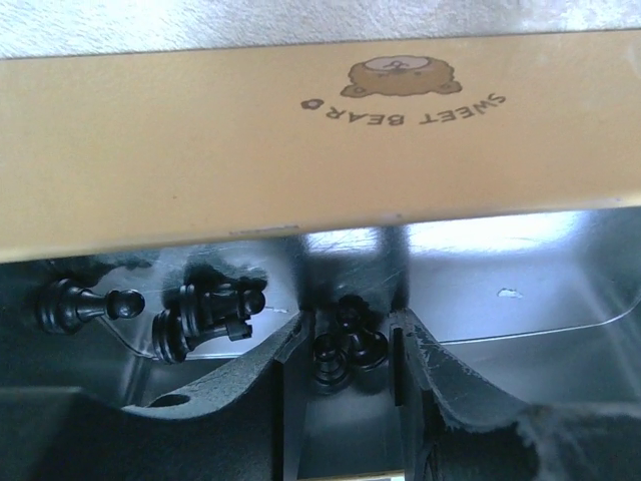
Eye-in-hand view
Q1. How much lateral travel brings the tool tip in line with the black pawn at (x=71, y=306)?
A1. left by 7.6 cm

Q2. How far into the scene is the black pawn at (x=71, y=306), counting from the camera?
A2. about 11.5 cm

